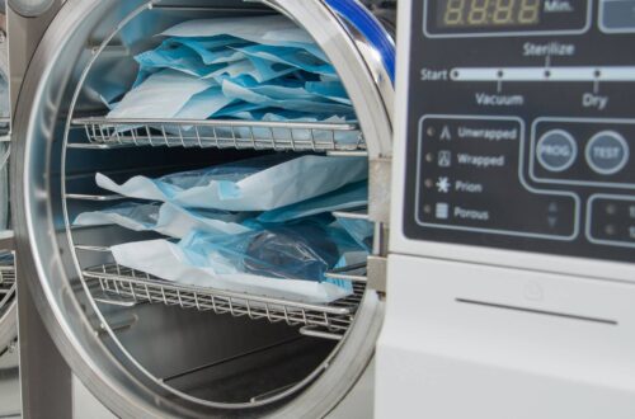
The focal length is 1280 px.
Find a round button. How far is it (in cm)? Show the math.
Position in the image: (607, 152)
Endpoints: (601, 173), (614, 131)
Apparent size = sqrt((614 - 601)^2 + (173 - 131)^2) = 44 px
Physical size ≈ 2.0 cm
Depth = focal length * physical size / apparent size = 1280 * 2.0 / 44 = 58.2 cm
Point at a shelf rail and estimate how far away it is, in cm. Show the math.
Position in the image: (220, 135)
Endpoints: (73, 125), (362, 137)
Apparent size = sqrt((362 - 73)^2 + (137 - 125)^2) = 289 px
Physical size ≈ 18.3 cm
Depth = focal length * physical size / apparent size = 1280 * 18.3 / 289 = 81.1 cm
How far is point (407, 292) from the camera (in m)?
0.62
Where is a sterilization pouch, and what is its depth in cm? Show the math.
Position in the image: (247, 182)
Endpoints: (102, 187), (366, 174)
Apparent size = sqrt((366 - 102)^2 + (187 - 174)^2) = 264 px
Physical size ≈ 16.9 cm
Depth = focal length * physical size / apparent size = 1280 * 16.9 / 264 = 81.9 cm
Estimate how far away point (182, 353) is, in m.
0.91
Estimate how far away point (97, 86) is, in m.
0.86
